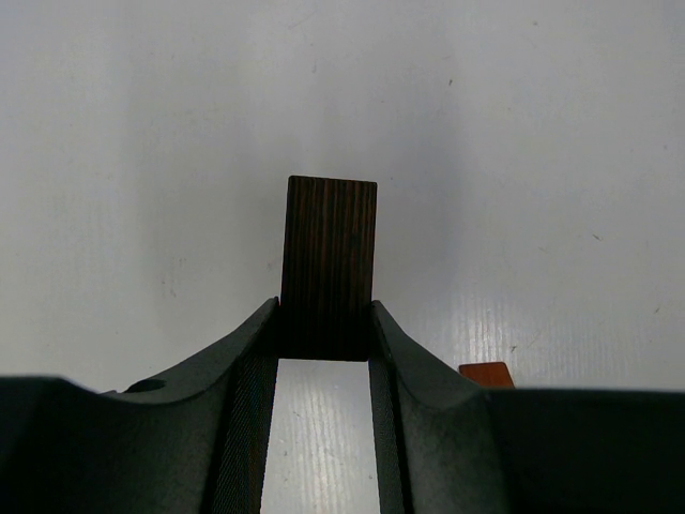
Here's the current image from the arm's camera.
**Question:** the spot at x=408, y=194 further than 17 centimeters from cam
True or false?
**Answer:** true

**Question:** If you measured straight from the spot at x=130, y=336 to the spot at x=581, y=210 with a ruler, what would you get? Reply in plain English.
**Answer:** They're about 30.2 centimeters apart.

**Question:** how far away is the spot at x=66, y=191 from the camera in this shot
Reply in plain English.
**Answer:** 27.8 centimeters or so.

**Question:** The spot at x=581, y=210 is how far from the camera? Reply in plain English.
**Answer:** That's 26.5 centimeters.

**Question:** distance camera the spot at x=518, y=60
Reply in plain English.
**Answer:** The spot at x=518, y=60 sits about 27.1 centimeters away.

